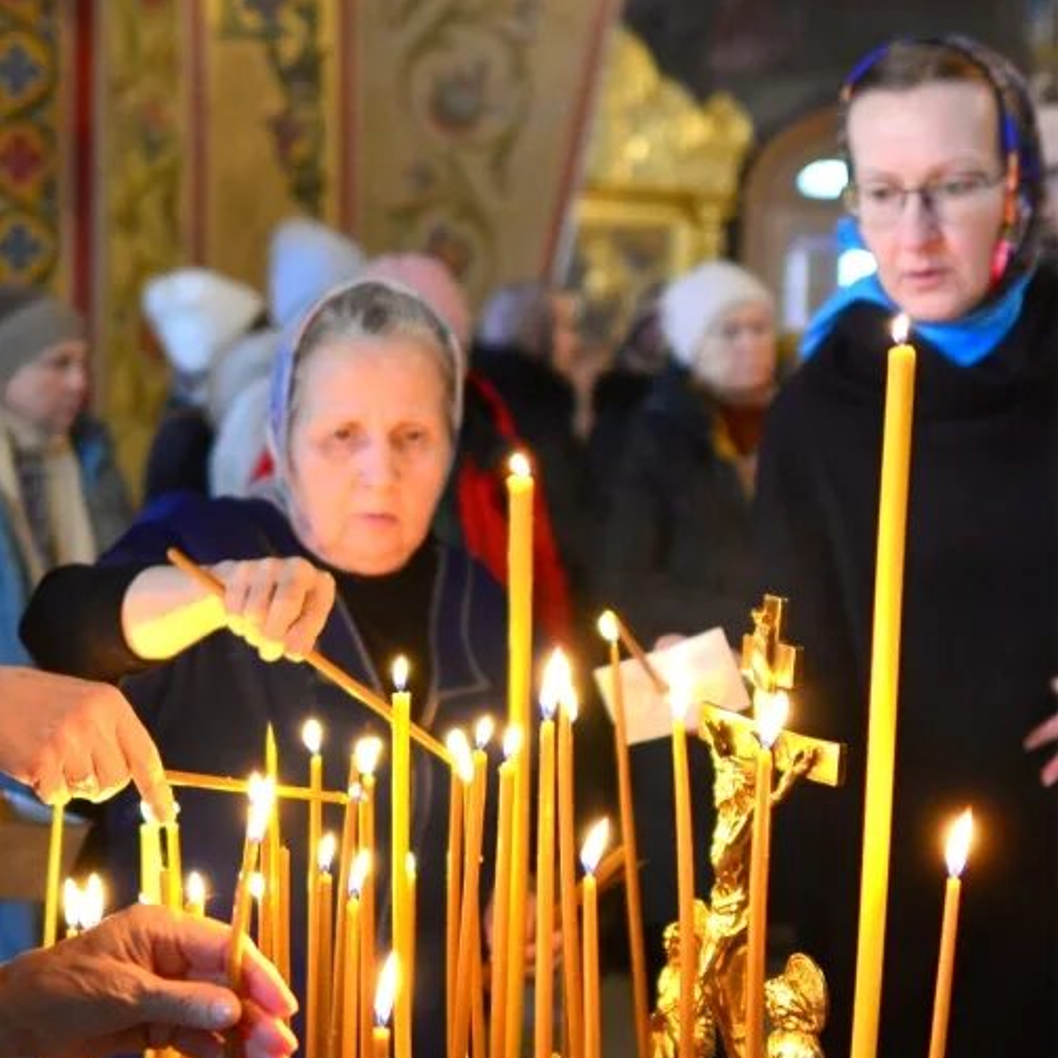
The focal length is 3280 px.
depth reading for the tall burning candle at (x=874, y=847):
1.80 m.
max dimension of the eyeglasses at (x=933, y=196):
0.12 m.
